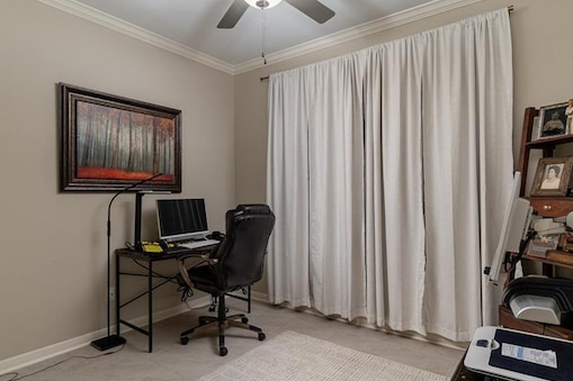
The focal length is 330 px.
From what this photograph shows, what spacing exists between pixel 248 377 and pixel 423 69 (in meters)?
2.68

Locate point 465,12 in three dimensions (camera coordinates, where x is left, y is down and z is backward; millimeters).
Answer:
(-1391, -1388, -2675)

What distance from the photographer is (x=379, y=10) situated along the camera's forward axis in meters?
2.85

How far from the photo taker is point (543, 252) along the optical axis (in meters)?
2.12

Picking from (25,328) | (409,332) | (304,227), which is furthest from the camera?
(304,227)

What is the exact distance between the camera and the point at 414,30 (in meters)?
2.89

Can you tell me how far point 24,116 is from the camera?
2309 millimetres

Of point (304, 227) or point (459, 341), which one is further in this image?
point (304, 227)

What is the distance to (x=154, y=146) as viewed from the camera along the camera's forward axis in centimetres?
315

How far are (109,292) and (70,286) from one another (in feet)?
1.10

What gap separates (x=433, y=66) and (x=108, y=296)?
3304 millimetres

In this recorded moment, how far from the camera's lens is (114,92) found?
9.34ft

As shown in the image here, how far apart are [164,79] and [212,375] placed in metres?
2.68

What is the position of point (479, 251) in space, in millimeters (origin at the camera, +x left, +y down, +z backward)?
(-1406, 446, -2522)

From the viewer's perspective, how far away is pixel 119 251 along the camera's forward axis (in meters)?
2.78

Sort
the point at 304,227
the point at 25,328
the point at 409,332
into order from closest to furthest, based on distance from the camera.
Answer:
the point at 25,328 < the point at 409,332 < the point at 304,227

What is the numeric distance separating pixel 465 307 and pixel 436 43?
2.07 metres

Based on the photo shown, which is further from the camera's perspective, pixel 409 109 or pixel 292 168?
pixel 292 168

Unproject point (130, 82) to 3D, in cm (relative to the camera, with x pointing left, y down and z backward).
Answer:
(143, -98, -297)

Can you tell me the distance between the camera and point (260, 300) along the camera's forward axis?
3792 mm

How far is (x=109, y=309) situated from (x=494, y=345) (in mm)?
2857

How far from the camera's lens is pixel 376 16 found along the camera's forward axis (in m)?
2.94
